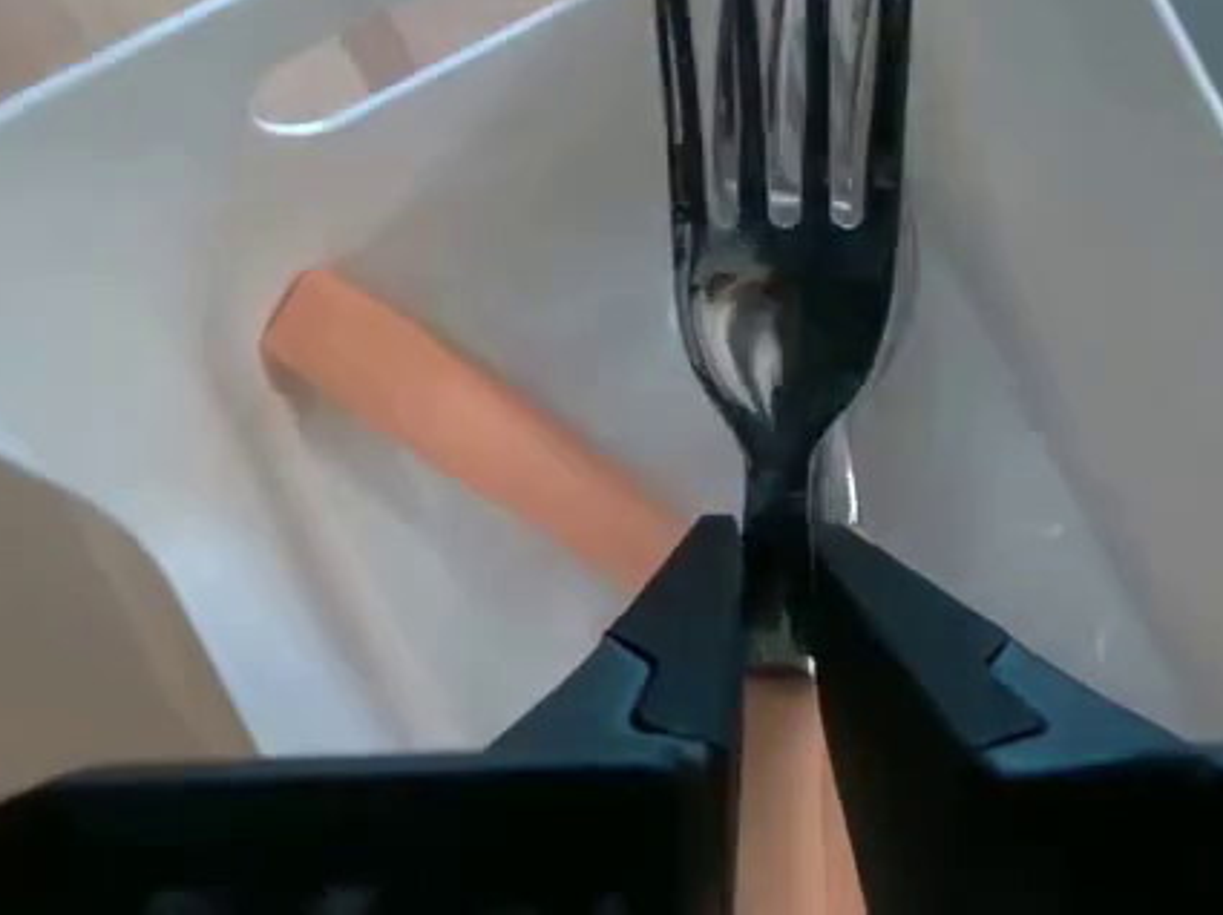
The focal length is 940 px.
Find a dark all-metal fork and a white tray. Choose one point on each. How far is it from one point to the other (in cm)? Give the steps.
Dark all-metal fork: at (784, 248), depth ≈ 10.1 cm
White tray: at (1140, 479), depth ≈ 15.5 cm
Offset across the image ≈ 7.0 cm
Depth offset = 15.5 - 10.1 = 5.4 cm
Straight-line distance = √(offset across the image² + depth offset²) = √(7.0² + 5.4²) = 8.8 cm
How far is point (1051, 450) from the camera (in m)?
0.170
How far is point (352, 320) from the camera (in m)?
0.161
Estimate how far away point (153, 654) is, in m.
0.173
